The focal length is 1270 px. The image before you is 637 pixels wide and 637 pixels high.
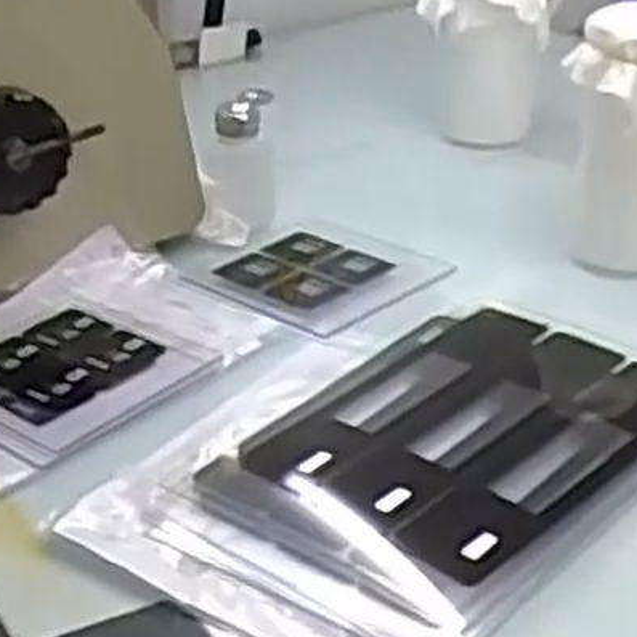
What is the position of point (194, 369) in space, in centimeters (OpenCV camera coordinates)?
(-9.6, 4.0, 97.9)

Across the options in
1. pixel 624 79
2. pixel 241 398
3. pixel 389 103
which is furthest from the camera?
pixel 389 103

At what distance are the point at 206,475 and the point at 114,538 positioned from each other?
7.9cm

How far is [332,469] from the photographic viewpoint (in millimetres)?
831

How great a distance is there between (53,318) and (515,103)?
0.614m

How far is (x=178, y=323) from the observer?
3.447 feet

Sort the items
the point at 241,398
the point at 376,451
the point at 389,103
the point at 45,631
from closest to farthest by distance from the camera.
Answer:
1. the point at 45,631
2. the point at 376,451
3. the point at 241,398
4. the point at 389,103

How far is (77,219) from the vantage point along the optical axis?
1.108 m

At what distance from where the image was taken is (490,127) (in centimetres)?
144.5

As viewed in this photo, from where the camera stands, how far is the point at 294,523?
31.37 inches

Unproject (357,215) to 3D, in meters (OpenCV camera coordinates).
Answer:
(0.039, -0.106, 1.343)

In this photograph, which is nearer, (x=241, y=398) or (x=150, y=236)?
(x=241, y=398)

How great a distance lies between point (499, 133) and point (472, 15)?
0.134 meters

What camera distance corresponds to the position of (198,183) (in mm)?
1185

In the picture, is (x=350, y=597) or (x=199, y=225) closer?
(x=350, y=597)

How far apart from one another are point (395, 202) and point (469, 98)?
0.177 m

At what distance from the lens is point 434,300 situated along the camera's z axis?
1.119 m

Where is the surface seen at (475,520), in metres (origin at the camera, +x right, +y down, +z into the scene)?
(0.097, 0.125, 0.790)

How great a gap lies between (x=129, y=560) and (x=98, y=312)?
13.38 inches

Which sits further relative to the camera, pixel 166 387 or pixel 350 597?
pixel 166 387

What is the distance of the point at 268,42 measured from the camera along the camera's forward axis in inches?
74.53

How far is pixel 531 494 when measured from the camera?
2.667 feet

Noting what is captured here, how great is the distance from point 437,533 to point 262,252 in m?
0.458
